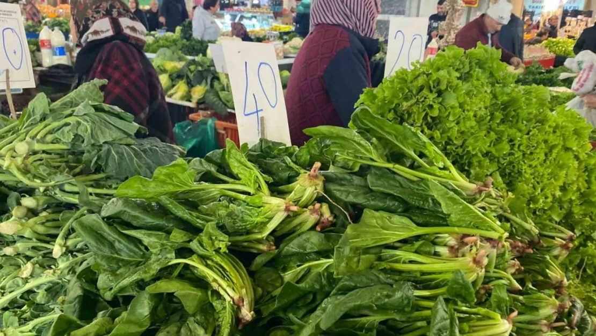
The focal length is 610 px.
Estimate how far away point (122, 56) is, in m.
3.113
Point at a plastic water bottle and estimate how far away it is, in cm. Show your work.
Pixel: (46, 47)
Edge pixels: (44, 26), (47, 66)
Span in pixels = √((47 − 44)² + (66 − 26)²) = 40 px
True span ≈ 29.0 cm
Depth = focal length × true span / span in pixels = 610 × 29.0 / 40 = 442.2 cm
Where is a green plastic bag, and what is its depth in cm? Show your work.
Pixel: (196, 136)
Edge pixels: (174, 133), (217, 140)
Span in pixels = √((217 − 174)² + (140 − 133)²) = 44 px
True span ≈ 25.6 cm
Depth = focal length × true span / span in pixels = 610 × 25.6 / 44 = 354.9 cm
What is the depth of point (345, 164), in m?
2.032
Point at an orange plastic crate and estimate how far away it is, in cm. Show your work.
Pixel: (222, 127)
Edge pixels: (191, 113), (239, 137)
Span in pixels = √((239 − 191)² + (137 − 113)²) = 54 px
True span ≈ 31.3 cm
Depth = focal length × true span / span in pixels = 610 × 31.3 / 54 = 353.6 cm
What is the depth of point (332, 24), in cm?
308.1
